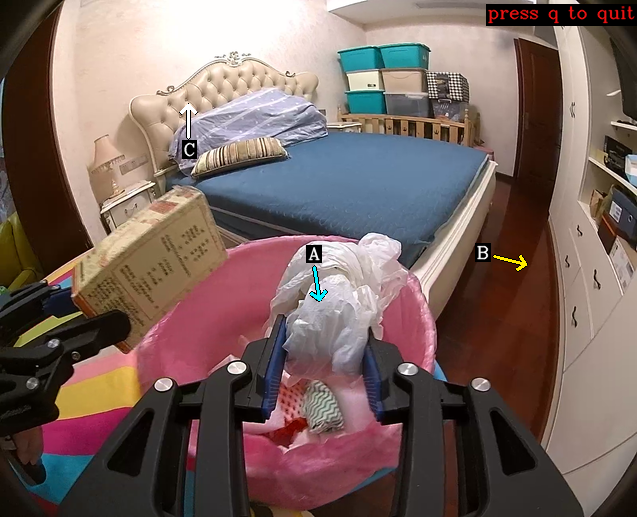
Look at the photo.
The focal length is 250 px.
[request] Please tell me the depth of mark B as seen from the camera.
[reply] Around 1.256 metres.
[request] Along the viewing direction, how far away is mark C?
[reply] Around 1.536 metres.
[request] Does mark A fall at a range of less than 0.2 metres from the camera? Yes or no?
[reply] Yes.
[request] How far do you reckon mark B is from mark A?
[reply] Around 1.823 metres.
